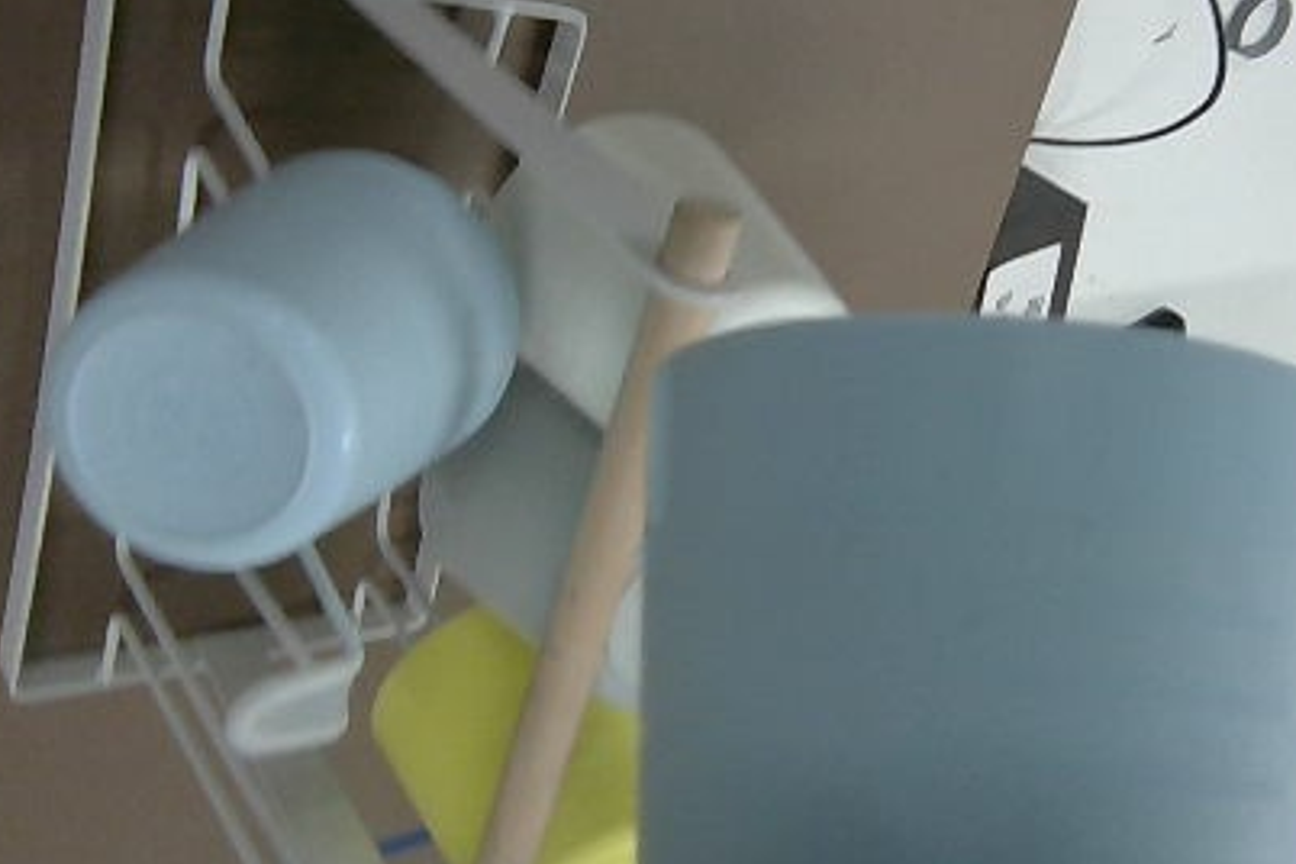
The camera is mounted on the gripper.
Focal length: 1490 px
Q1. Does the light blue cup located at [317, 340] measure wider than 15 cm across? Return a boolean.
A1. False

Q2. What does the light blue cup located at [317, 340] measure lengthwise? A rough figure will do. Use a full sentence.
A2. Taking its longest dimension, the light blue cup located at [317, 340] measures about 10 cm.

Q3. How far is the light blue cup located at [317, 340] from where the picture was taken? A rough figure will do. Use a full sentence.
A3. From the lens, the light blue cup located at [317, 340] is about 26 cm away.

